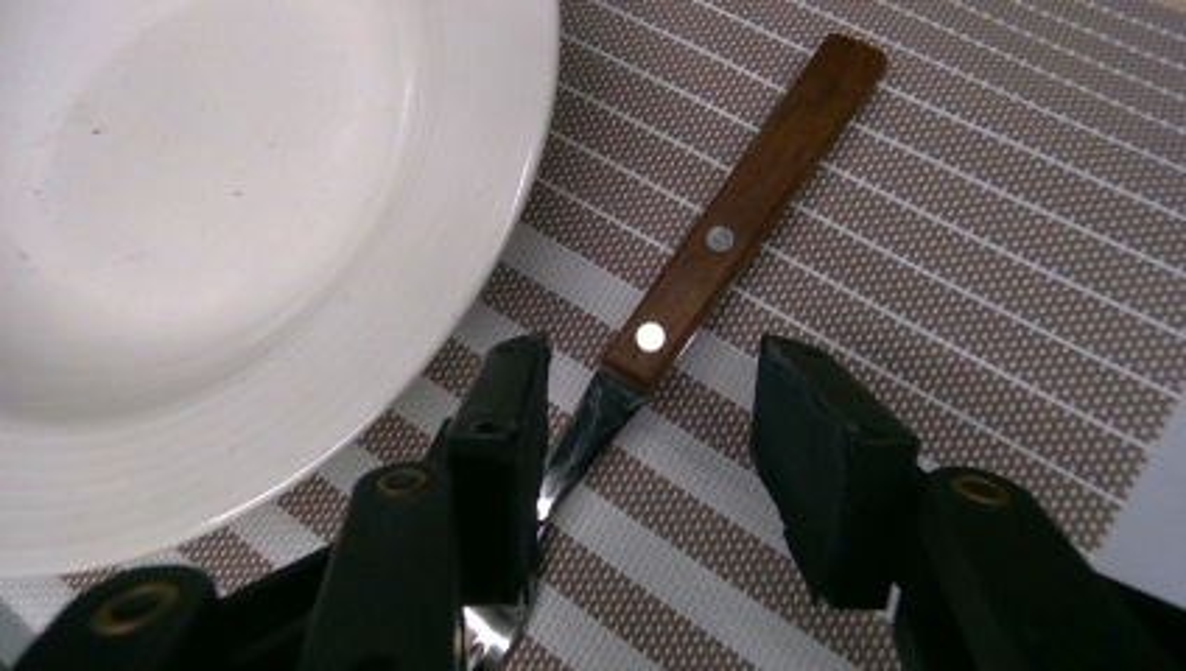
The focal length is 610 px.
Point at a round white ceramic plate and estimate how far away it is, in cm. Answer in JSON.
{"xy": [269, 152], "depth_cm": 16.4}
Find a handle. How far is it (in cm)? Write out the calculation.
Pixel: (829, 90)
Edges: (624, 379), (863, 45)
Apparent size = √((863 − 624)² + (379 − 45)²) = 411 px
Real size ≈ 10.0 cm
Depth = focal length × real size / apparent size = 610 × 10.0 / 411 = 14.8 cm
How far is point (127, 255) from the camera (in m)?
0.163
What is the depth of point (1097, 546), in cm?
12.6
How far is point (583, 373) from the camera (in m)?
0.147
